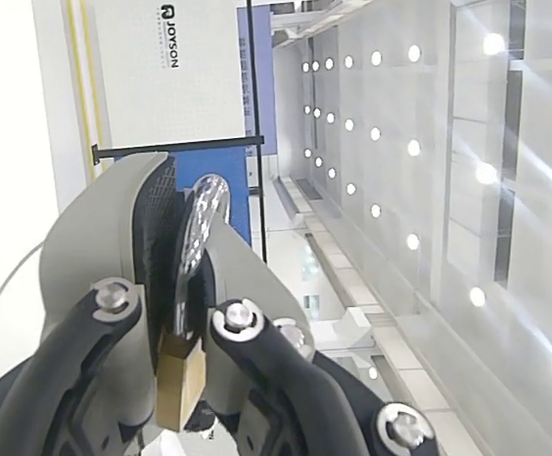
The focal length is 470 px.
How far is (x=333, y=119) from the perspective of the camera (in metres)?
9.707

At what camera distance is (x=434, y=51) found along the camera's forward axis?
7.578 metres

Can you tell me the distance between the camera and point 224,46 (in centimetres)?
295.7

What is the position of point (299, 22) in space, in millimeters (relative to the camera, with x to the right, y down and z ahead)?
(472, -3921, 8946)

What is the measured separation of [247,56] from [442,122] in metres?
5.415

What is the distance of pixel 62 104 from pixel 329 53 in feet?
24.777

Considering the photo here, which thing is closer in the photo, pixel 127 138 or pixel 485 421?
pixel 127 138

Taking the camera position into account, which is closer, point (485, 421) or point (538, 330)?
point (538, 330)

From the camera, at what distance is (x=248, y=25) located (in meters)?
2.964

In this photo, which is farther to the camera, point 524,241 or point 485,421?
point 485,421

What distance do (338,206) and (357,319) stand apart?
98.44 inches

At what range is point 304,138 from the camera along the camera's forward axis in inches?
386.80

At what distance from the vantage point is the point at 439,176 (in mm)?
7932

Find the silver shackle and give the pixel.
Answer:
(201, 225)

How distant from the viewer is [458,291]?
8.050 m

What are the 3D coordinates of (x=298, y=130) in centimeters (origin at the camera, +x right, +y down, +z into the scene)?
(44.7, -200.3, 976.9)

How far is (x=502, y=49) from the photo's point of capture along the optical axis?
6411mm

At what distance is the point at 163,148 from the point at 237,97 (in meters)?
0.608
